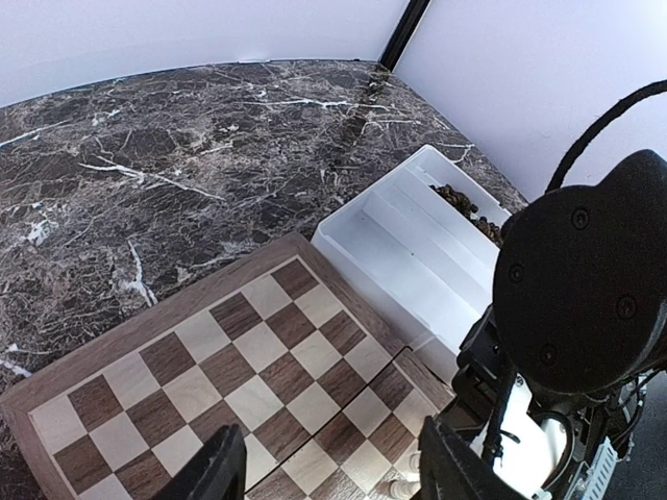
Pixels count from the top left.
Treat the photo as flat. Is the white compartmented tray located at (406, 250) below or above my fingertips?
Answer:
Above
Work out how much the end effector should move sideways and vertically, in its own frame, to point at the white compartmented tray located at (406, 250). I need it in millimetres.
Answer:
Right by 88 millimetres / down by 72 millimetres
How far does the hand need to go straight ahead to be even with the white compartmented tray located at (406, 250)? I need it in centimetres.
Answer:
About 29.8 centimetres
